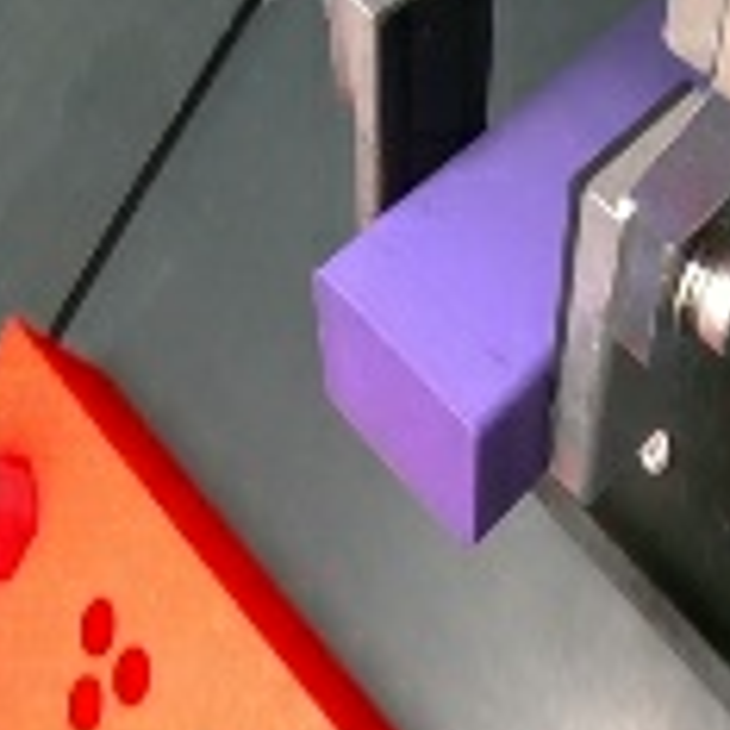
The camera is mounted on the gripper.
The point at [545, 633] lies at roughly 12.4 in from the camera.
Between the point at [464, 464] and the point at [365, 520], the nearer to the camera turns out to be the point at [464, 464].
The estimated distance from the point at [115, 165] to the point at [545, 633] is 9.2 in.
